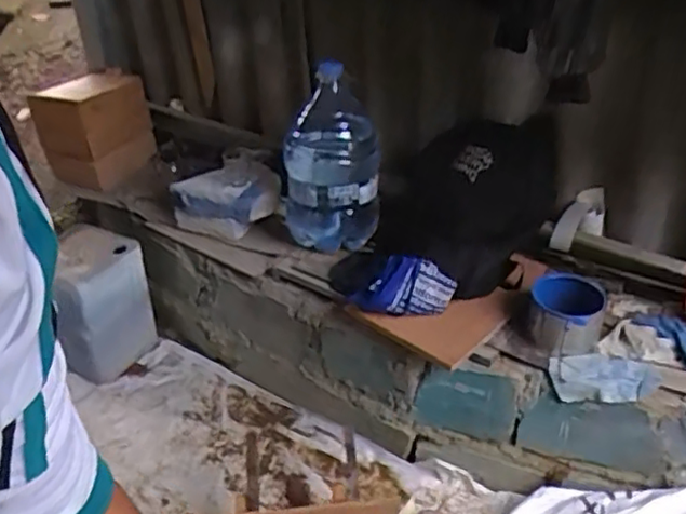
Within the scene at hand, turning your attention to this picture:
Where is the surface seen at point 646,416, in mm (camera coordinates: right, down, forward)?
(616, 324, 1461)

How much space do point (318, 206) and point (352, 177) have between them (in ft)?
0.364

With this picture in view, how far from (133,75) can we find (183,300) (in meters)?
0.753

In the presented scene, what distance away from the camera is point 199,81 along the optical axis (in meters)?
2.133

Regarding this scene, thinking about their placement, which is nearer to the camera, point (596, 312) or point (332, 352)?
point (596, 312)

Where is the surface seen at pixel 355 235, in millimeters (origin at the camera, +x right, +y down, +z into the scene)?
(33, -54, 1830)

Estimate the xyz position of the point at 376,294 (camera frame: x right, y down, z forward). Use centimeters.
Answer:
(7.2, 8.1, 154.5)

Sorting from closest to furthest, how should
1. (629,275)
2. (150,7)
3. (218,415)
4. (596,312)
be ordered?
(596,312)
(629,275)
(218,415)
(150,7)

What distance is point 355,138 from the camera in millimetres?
1738

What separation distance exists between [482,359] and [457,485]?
0.351 m

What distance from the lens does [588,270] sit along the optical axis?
1738 mm

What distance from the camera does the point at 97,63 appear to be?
217.9cm

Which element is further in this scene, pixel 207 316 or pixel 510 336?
pixel 207 316

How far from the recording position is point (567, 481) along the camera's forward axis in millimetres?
1577

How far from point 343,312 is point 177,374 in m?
0.625

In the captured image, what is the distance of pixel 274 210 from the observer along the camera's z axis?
191.1 cm

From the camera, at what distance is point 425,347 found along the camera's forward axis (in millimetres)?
1535

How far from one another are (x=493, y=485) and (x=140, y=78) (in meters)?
1.571

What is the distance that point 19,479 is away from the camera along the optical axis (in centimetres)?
33.1

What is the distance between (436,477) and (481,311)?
42.4 cm

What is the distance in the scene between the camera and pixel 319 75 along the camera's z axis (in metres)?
1.650

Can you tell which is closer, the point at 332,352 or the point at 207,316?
the point at 332,352

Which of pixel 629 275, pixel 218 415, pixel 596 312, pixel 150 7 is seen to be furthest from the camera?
pixel 150 7
